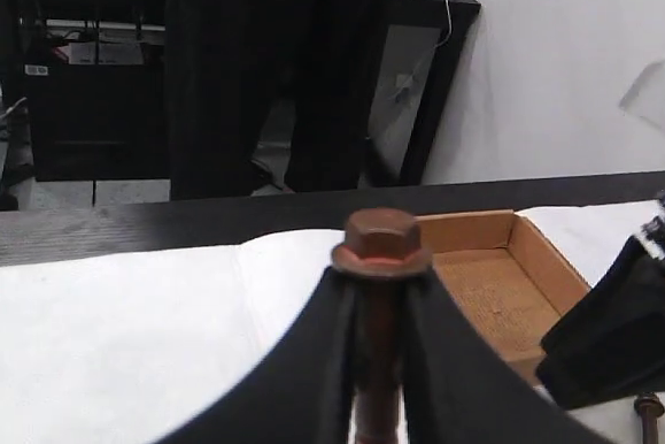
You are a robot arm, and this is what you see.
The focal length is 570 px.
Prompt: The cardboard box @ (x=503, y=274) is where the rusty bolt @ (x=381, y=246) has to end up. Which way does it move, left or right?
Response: right

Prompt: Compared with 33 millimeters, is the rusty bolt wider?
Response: no

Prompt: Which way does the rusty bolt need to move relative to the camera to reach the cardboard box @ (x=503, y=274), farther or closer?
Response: farther

